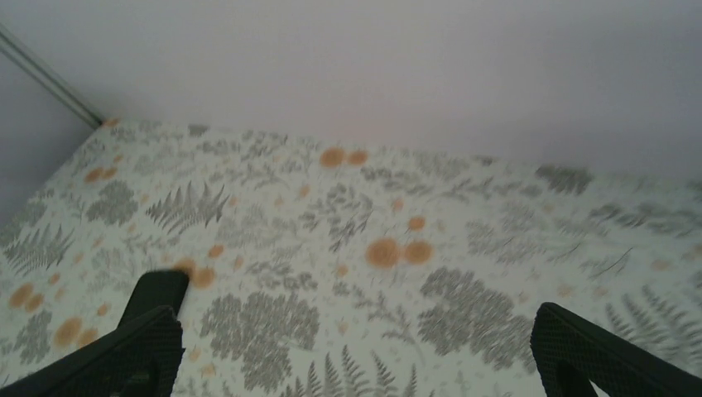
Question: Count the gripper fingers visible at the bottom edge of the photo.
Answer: There are two gripper fingers visible.

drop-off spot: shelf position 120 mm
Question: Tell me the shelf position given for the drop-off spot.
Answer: The shelf position given is 120 mm.

Question: Between the point at <60, 236> and the point at <292, 317>, which is further from where the shot was taken?
Answer: the point at <60, 236>

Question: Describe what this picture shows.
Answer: A dark, rounded-corner object lies at the left of a pale surface patterned with grey leaves and orange spots, with a plain wall behind and two black gripper fingers in the foreground.

Question: Depth to the point at <642, 175>, please. Write numbers in words.
Answer: three hundred eighty millimetres

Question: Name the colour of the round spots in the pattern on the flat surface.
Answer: Orange

Question: Checking: how far is the black slab at <157, 291> from my camera right now? Write numbers in words.
Answer: four hundred sixty-one millimetres

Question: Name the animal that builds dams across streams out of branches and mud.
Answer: The beaver builds dams out of branches and mud.

